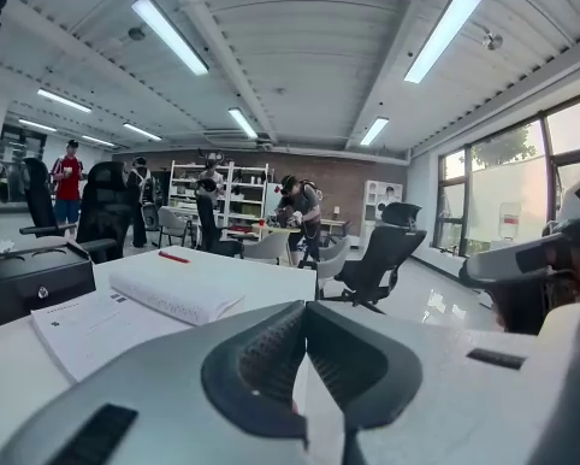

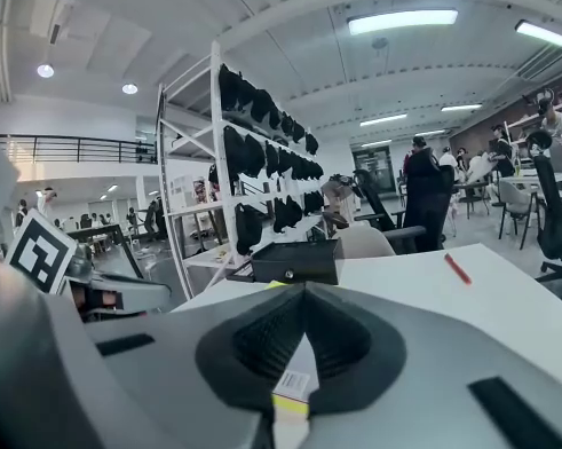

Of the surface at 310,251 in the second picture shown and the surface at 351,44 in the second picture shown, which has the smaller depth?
The surface at 310,251 in the second picture shown
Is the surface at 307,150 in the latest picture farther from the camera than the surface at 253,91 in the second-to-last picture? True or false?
False
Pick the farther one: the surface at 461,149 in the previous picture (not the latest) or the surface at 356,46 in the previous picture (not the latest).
The surface at 461,149 in the previous picture (not the latest)
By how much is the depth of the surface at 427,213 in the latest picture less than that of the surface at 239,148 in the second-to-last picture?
348 cm
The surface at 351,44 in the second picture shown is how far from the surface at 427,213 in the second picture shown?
~230 cm
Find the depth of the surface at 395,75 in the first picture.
~167 cm
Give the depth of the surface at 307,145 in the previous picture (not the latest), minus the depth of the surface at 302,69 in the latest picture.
232 cm
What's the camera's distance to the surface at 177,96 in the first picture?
~252 cm
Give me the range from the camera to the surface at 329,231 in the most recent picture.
~241 cm
